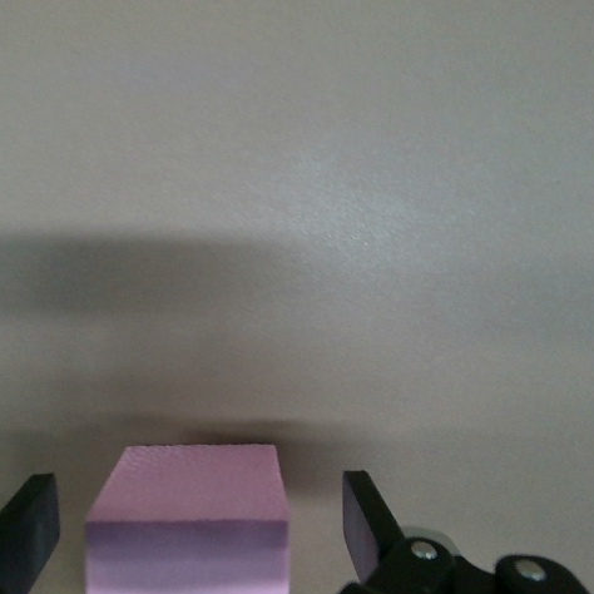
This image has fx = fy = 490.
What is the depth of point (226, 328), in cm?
18.8
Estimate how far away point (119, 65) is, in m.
0.177
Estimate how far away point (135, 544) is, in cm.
13.4
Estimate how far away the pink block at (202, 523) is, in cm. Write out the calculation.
True size ≈ 5.6 cm
Endpoints: (87, 523), (287, 523)
Size in the image = 287 - 87 = 200 px
Depth = focal length * true size / size in the image = 490 * 5.6 / 200 = 13.7 cm
